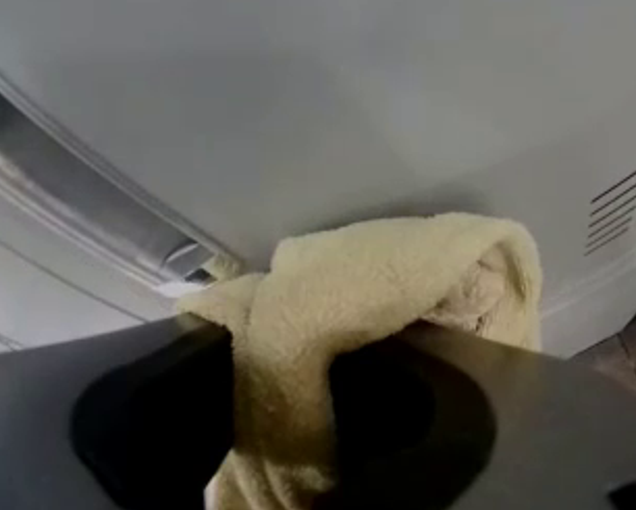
The distance between the camera and the cloth near (x=387, y=286) comes out to 3.2 inches.
The extra depth of point (x=204, y=317) over point (x=271, y=30) is 1.7 inches.
The estimated depth of point (x=389, y=313) from the camera is 3.3 inches.
The distance from the camera to point (x=547, y=44) is 2.2 inches.
